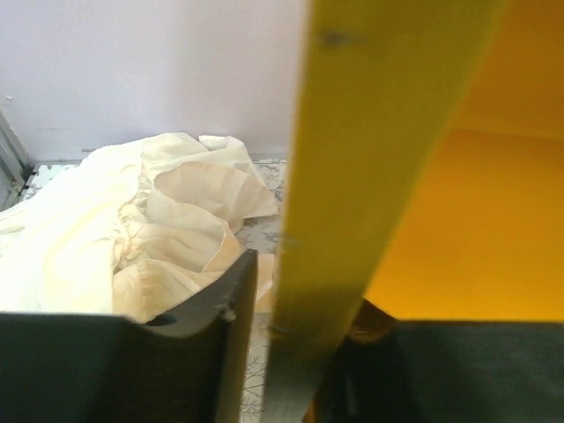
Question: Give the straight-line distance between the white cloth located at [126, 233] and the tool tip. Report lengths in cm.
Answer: 21.1

